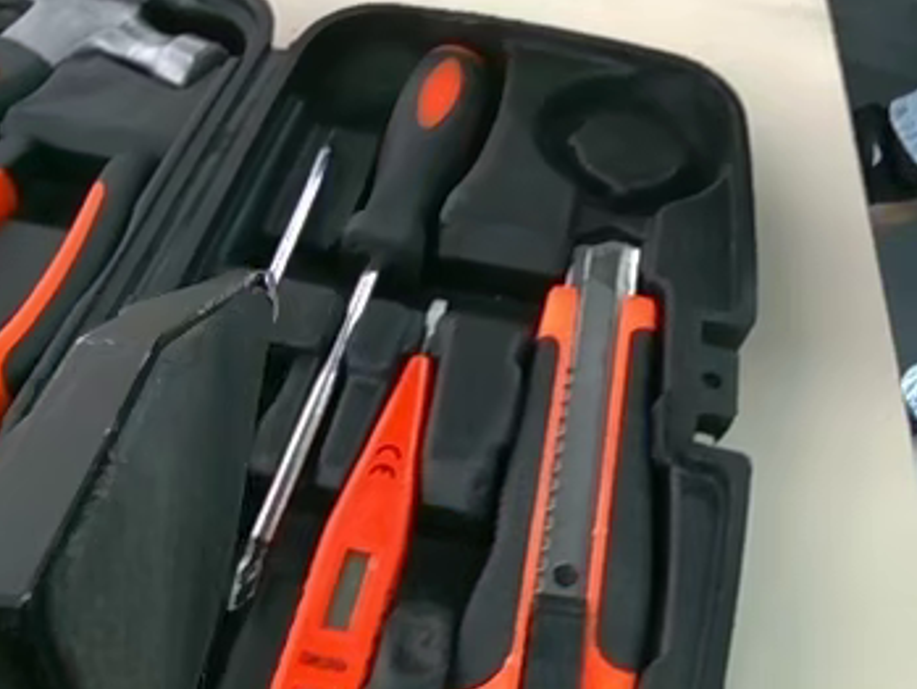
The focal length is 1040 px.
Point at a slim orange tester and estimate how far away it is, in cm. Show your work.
Position in the image: (342, 595)
Edges: (306, 582), (389, 607)
Apparent size = √((389 - 306)² + (607 - 582)²) = 87 px
Actual size ≈ 1.7 cm
Depth = focal length × actual size / apparent size = 1040 × 1.7 / 87 = 20.3 cm
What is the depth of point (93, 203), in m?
0.27
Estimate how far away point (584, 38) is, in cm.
33.0
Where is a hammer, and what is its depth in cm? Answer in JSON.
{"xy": [67, 17], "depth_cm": 32.6}
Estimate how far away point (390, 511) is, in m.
0.22
